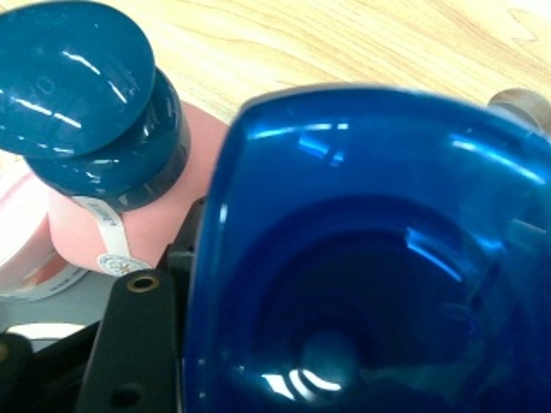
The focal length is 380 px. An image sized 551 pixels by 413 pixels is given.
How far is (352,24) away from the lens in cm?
25.4

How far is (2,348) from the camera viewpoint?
5.7 centimetres

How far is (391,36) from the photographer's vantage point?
0.835 feet

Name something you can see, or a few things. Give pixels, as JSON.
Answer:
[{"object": "glossy blue plastic container", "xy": [400, 258]}]

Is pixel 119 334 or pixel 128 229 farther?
pixel 128 229

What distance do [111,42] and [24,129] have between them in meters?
0.022

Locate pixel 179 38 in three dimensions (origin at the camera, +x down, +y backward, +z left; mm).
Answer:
(-109, -240, 62)

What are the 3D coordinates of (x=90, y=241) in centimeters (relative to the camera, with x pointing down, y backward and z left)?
(1.1, -11.0, 5.6)

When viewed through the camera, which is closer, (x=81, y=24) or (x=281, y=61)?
(x=81, y=24)

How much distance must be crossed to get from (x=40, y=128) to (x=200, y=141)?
0.111ft

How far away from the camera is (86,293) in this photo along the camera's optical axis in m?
0.192

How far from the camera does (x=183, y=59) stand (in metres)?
0.236

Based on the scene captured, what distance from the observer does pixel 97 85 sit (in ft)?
0.216

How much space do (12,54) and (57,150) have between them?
18 millimetres

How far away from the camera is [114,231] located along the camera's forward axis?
10.0cm

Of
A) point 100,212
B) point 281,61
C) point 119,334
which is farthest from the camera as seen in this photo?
point 281,61

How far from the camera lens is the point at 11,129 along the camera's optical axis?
0.064m
